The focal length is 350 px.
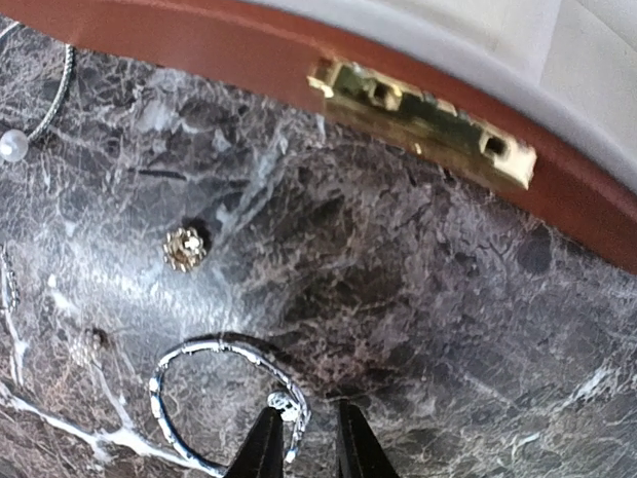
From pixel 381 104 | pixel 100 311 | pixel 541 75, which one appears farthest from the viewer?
pixel 100 311

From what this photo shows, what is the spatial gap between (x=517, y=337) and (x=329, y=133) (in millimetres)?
98

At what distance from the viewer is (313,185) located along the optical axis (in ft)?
0.338

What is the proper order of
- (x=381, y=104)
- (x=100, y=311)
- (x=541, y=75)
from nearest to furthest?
(x=381, y=104)
(x=541, y=75)
(x=100, y=311)

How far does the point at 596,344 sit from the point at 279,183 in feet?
0.473

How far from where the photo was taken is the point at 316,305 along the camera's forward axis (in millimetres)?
109

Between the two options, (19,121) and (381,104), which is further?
(19,121)

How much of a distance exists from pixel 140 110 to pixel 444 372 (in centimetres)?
13.6

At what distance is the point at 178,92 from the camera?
9.8 cm

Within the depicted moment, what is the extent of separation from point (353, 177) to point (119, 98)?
0.267 feet

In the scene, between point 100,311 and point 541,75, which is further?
point 100,311

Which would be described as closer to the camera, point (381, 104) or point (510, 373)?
point (381, 104)

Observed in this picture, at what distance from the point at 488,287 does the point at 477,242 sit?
0.054ft

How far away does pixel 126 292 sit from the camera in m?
0.109

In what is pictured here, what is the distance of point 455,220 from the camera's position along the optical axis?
4.12 inches

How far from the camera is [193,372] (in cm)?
11.4

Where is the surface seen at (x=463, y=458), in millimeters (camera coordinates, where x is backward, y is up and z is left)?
(-122, -94, -63)

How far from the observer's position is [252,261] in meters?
0.107

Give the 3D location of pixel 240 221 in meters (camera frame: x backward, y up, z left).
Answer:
(-0.105, 0.005, 0.023)

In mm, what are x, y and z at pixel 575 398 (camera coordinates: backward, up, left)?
(-118, -71, -116)

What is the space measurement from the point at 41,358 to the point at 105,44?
13.0 cm

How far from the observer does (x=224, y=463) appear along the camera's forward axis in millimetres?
122

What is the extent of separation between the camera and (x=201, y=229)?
0.345ft
